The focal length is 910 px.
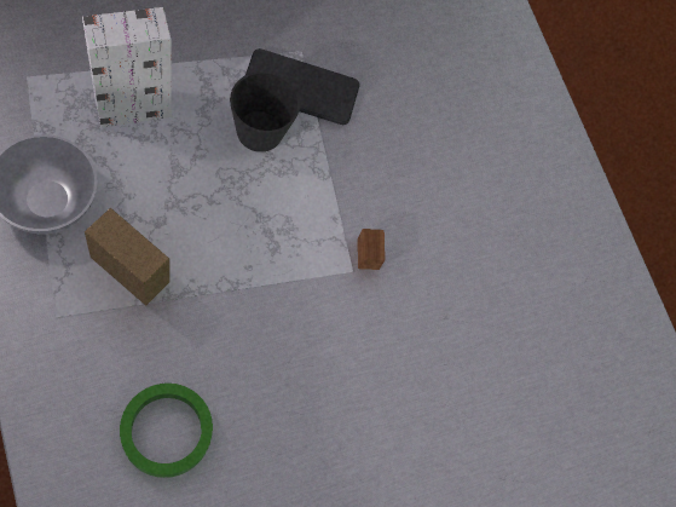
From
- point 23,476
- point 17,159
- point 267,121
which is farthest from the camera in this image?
point 267,121

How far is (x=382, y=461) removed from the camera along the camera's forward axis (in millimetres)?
1043

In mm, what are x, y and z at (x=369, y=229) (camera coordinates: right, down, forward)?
(38, -29, 1106)

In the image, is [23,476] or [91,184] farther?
[91,184]

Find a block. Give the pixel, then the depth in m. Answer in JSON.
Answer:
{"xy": [371, 249], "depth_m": 1.097}

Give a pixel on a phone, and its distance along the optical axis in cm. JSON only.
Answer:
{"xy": [312, 85], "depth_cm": 119.3}

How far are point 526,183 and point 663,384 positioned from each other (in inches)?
12.17

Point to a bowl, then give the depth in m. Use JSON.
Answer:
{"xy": [41, 184], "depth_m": 1.087}

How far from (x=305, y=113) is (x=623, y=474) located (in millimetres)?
598

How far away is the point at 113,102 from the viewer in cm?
108.1

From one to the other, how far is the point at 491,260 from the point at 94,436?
0.525 m

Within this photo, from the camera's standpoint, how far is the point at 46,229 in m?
1.020

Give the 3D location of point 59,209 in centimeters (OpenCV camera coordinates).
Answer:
(-33.0, -5.2, 108.0)

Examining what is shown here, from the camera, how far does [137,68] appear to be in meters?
1.027

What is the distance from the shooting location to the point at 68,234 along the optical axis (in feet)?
3.527

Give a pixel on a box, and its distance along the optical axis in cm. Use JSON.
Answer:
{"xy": [130, 65], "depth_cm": 101.9}

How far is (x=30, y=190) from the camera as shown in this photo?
1.082 metres

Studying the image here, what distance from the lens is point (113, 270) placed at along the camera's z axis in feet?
3.407

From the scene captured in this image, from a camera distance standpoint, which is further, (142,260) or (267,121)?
(267,121)

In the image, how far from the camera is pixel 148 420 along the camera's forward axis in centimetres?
101.6

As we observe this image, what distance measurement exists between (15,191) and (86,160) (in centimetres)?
9.4
